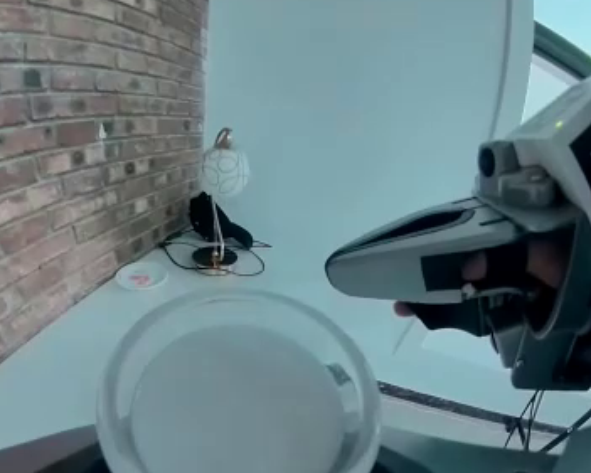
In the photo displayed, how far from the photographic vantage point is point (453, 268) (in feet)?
0.384

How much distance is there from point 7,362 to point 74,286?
0.784 ft

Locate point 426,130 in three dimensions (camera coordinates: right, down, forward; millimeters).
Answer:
(448, -365, 858)

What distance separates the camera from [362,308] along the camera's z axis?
1.112 meters

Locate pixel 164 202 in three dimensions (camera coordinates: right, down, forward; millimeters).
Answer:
(-439, -131, 802)

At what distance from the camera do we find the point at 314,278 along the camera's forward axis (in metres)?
0.813

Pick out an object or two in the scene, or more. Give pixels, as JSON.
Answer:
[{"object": "cup", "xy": [238, 414]}]

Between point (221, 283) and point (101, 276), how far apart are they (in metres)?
0.338

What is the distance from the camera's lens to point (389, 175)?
0.924 meters

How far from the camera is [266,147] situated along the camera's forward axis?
95.5 centimetres

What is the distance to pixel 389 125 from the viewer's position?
874 mm

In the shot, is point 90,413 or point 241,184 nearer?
point 90,413

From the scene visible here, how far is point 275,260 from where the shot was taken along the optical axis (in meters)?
0.871

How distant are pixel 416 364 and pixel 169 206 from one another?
1.341 meters

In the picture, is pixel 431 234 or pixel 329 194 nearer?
pixel 431 234

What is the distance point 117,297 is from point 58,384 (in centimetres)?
27.8

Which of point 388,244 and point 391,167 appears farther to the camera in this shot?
point 391,167

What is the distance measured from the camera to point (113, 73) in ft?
1.569
